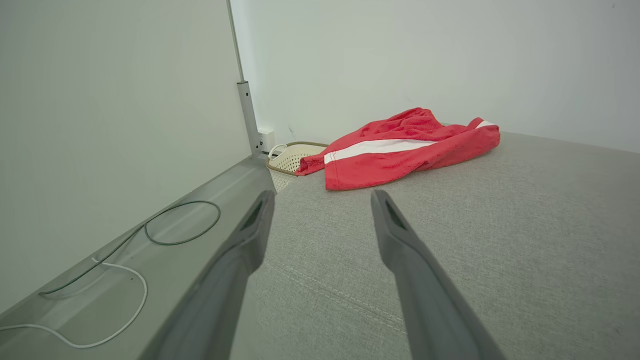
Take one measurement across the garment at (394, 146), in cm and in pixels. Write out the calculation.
Physical span ≈ 32.5 cm
Opposite edges: (296, 174), (487, 121)
Apparent span = √((487 - 296)² + (174 - 121)²) = 198 px
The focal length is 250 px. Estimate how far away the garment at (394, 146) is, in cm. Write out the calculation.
Distance = focal length × physical span / apparent span = 250 × 32.5 / 198 = 41.0 cm
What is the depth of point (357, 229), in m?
0.276
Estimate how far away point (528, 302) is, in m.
0.191
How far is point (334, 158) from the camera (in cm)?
38.5
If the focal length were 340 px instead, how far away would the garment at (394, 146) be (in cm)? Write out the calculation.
Distance = focal length × physical span / apparent span = 340 × 32.5 / 198 = 55.8 cm
